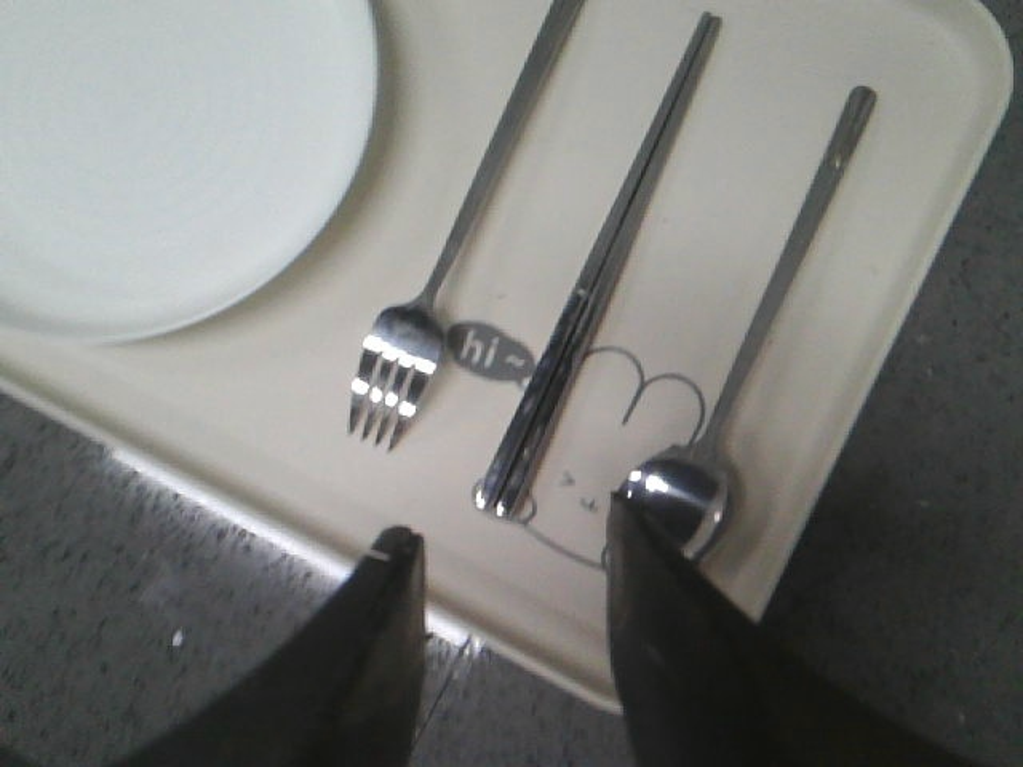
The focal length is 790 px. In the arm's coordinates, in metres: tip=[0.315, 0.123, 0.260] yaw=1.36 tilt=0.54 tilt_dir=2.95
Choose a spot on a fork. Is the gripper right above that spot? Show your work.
Fork: at (403, 344)
Where the gripper would land: (532, 543)
Offset right in the picture ~ -0.040 m
Offset up in the picture ~ 0.065 m
Picture right, in the arm's axes = (cos(yaw), sin(yaw)) = (cos(1.36), sin(1.36)) = (0.209, 0.978)
Picture up, in the arm's axes = (-sin(yaw), cos(yaw)) = (-0.978, 0.209)
Move = offset right * picture right + offset up * picture up = -0.040 * (0.209, 0.978) + 0.065 * (-0.978, 0.209) = (-0.072, -0.026) m
New position = tip + move = (0.315, 0.123) + (-0.072, -0.026) = (0.243, 0.097) m
Length of the move = sqrt((-0.072)**2 + (-0.026)**2) = 0.077 m
Lined up (within 0.02 m)? 0.077 >= 0.02, so no
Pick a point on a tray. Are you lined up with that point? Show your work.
Tray: at (232, 403)
Where the gripper would land: (532, 543)
Offset right in the picture ~ -0.100 m
Offset up in the picture ~ 0.049 m
Picture right, in the arm's axes = (cos(yaw), sin(yaw)) = (cos(1.36), sin(1.36)) = (0.209, 0.978)
Picture up, in the arm's axes = (-sin(yaw), cos(yaw)) = (-0.978, 0.209)
Move = offset right * picture right + offset up * picture up = -0.100 * (0.209, 0.978) + 0.049 * (-0.978, 0.209) = (-0.069, -0.088) m
New position = tip + move = (0.315, 0.123) + (-0.069, -0.088) = (0.246, 0.035) m
Length of the move = sqrt((-0.069)**2 + (-0.088)**2) = 0.112 m
Lined up (within 0.02 m)? 0.112 >= 0.02, so no
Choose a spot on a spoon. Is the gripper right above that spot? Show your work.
Spoon: at (683, 486)
Where the gripper would land: (532, 543)
Offset right in the picture ~ 0.047 m
Offset up in the picture ~ 0.017 m
Picture right, in the arm's axes = (cos(yaw), sin(yaw)) = (cos(1.36), sin(1.36)) = (0.209, 0.978)
Picture up, in the arm's axes = (-sin(yaw), cos(yaw)) = (-0.978, 0.209)
Move = offset right * picture right + offset up * picture up = 0.047 * (0.209, 0.978) + 0.017 * (-0.978, 0.209) = (-0.007, 0.050) m
New position = tip + move = (0.315, 0.123) + (-0.007, 0.050) = (0.308, 0.173) m
Length of the move = sqrt((-0.007)**2 + 0.050**2) = 0.050 m
Lined up (within 0.02 m)? 0.050 >= 0.02, so no
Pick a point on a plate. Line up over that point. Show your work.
Plate: at (183, 139)
Where the gripper would land: (532, 543)
Offset right in the picture ~ -0.118 m
Offset up in the picture ~ 0.141 m
Picture right, in the arm's axes = (cos(yaw), sin(yaw)) = (cos(1.36), sin(1.36)) = (0.209, 0.978)
Picture up, in the arm's axes = (-sin(yaw), cos(yaw)) = (-0.978, 0.209)
Move = offset right * picture right + offset up * picture up = -0.118 * (0.209, 0.978) + 0.141 * (-0.978, 0.209) = (-0.163, -0.086) m
New position = tip + move = (0.315, 0.123) + (-0.163, -0.086) = (0.152, 0.037) m
Length of the move = sqrt((-0.163)**2 + (-0.086)**2) = 0.184 m
Lined up before the move (within 0.02 m)? 0.184 >= 0.02, so no
